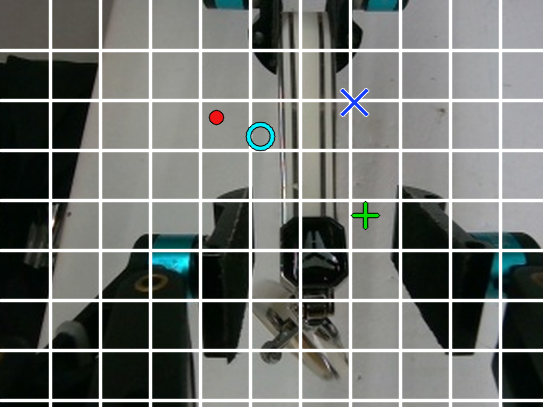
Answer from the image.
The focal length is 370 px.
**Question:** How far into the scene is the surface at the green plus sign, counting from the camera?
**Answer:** 24.7 cm

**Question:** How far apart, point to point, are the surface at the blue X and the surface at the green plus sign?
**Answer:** 8.6 cm

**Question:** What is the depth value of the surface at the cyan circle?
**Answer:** 26.4 cm

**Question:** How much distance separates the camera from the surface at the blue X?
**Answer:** 27.0 cm

